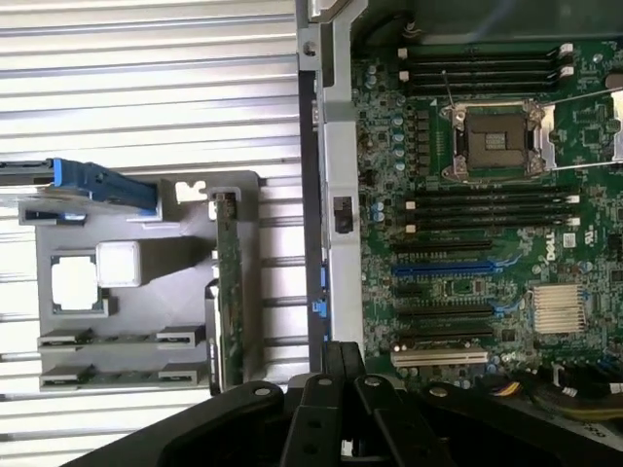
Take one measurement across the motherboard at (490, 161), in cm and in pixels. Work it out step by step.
True size ~ 30.6 cm
Edge pixels: (487, 45), (496, 373)
Size in the image = sqrt((496 - 487)**2 + (373 - 45)**2) = 328 px
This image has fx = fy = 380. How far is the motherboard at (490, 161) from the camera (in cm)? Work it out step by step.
Depth = focal length * true size / size in the image = 380 * 30.6 / 328 = 35.5 cm
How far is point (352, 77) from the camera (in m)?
0.353
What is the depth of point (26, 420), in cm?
38.2
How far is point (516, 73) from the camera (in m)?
0.352
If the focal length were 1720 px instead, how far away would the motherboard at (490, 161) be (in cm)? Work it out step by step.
Depth = focal length * true size / size in the image = 1720 * 30.6 / 328 = 160.5 cm
